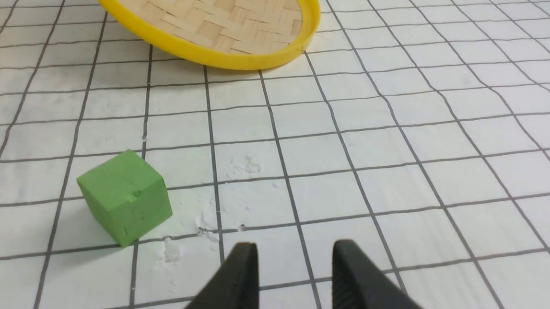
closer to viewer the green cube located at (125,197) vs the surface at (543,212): The green cube located at (125,197).
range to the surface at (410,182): 0.291 meters.
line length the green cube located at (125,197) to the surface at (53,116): 0.143 meters.
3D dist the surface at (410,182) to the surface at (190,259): 0.151 meters.
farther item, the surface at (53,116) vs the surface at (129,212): The surface at (53,116).
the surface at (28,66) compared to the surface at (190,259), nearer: The surface at (190,259).
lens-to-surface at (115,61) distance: 0.390 meters.
